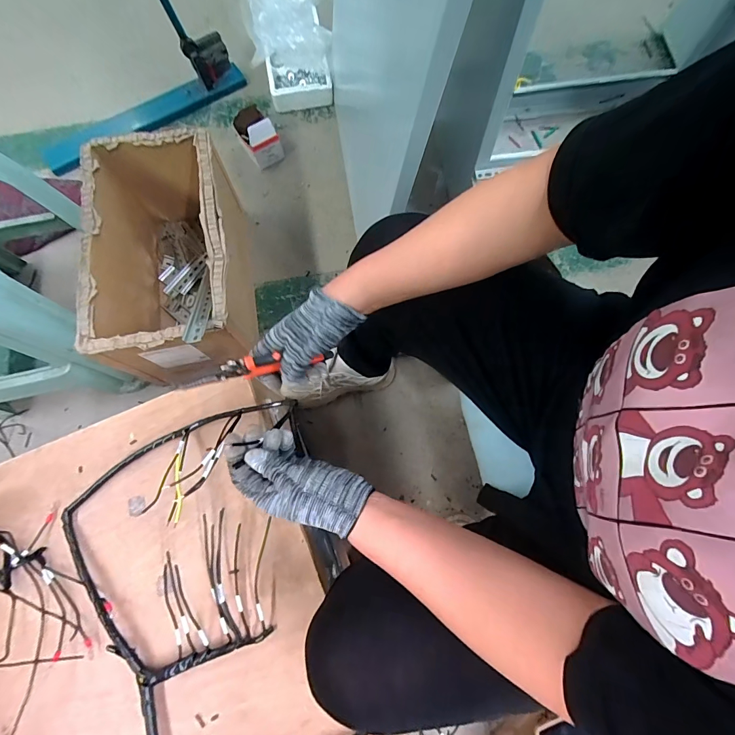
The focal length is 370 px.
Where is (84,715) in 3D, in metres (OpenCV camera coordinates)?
(-0.336, 0.414, 0.442)

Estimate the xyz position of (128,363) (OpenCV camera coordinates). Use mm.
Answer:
(-443, -7, 688)

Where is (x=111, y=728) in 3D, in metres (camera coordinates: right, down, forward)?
(-0.304, 0.428, 0.441)

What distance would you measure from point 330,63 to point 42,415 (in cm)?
111.4

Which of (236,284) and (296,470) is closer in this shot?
(296,470)

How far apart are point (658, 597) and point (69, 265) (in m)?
1.234

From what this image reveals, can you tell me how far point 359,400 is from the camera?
84.8cm

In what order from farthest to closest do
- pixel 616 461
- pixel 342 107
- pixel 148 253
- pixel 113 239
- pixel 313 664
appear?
1. pixel 342 107
2. pixel 148 253
3. pixel 113 239
4. pixel 313 664
5. pixel 616 461

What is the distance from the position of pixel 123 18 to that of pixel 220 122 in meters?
0.790

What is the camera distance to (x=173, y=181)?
0.828 meters

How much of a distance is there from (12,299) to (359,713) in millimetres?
719

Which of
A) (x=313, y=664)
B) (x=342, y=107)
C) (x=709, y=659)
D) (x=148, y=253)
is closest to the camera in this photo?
(x=709, y=659)

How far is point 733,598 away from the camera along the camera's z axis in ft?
0.544

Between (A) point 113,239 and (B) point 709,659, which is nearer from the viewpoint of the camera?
(B) point 709,659

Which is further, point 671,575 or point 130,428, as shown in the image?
point 130,428

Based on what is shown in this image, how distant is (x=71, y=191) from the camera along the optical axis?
3.173ft

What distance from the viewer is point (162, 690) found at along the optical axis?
17.08 inches

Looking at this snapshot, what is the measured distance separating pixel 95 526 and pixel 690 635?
0.611m

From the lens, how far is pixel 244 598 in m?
0.466

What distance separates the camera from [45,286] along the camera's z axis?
37.20 inches

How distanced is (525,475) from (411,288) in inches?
12.67

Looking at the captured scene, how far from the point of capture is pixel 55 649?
0.436m

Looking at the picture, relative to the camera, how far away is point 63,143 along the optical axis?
3.369 ft
